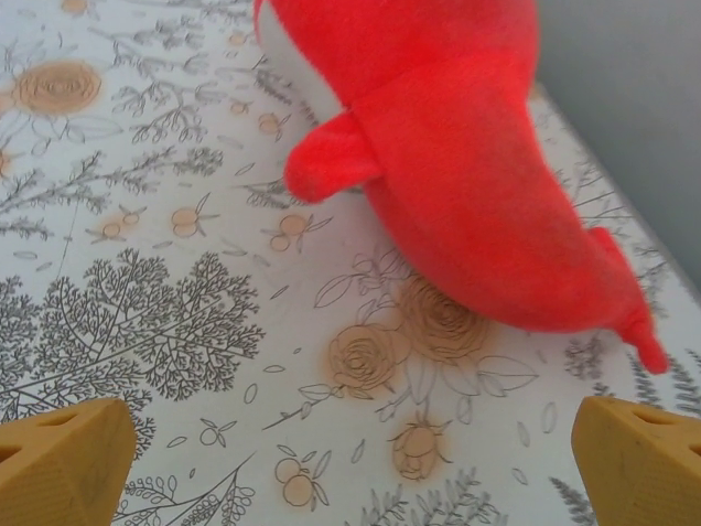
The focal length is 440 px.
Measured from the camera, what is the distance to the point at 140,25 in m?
0.245

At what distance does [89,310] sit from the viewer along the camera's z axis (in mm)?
169

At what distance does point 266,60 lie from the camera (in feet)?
0.804

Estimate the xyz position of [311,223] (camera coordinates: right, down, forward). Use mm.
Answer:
(-18, -18, 199)

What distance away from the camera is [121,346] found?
164 mm

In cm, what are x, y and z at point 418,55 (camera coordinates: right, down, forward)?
(2.3, -7.2, 15.0)

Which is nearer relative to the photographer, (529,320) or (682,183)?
(529,320)

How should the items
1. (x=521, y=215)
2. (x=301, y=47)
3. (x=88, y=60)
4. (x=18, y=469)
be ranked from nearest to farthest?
(x=18, y=469), (x=521, y=215), (x=301, y=47), (x=88, y=60)

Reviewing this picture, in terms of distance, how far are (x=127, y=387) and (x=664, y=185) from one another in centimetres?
33.9

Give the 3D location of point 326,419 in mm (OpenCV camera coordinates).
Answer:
(-9, 58, 161)

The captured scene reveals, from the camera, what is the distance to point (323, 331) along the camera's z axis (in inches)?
6.96

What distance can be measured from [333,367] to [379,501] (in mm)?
49

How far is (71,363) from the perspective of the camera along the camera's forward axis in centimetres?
15.9

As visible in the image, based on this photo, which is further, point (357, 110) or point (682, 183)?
point (682, 183)

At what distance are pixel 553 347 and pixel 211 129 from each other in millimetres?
191

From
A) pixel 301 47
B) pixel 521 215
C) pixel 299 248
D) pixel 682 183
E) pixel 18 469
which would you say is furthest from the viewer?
pixel 682 183

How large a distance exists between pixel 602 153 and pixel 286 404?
30.5cm

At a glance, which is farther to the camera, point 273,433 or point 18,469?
point 273,433

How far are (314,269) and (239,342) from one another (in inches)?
1.73

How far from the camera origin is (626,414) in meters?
0.081

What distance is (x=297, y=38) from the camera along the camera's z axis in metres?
0.164

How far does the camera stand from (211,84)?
23.1cm

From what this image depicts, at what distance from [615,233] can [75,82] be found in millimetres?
286
